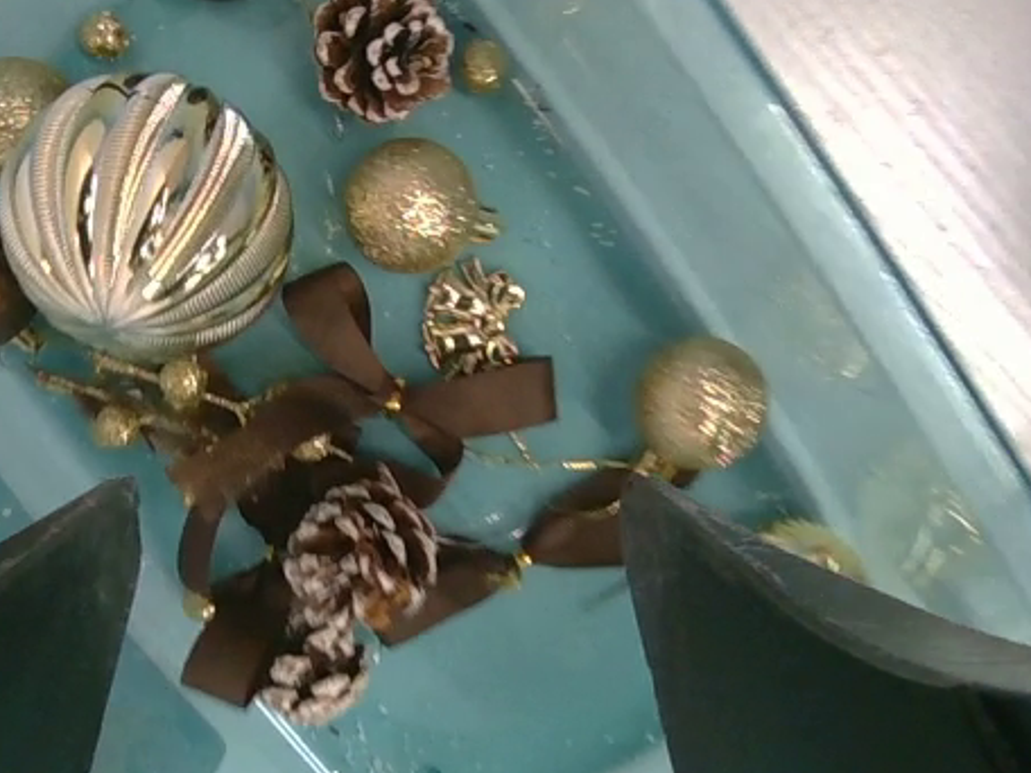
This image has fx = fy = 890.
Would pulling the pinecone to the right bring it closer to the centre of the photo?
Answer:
yes
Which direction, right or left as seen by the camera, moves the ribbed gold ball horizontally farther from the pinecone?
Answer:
left
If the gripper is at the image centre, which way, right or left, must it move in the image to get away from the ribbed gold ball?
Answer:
right
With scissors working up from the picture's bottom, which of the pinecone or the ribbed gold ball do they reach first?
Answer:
the pinecone
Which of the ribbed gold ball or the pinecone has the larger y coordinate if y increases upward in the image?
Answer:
the ribbed gold ball
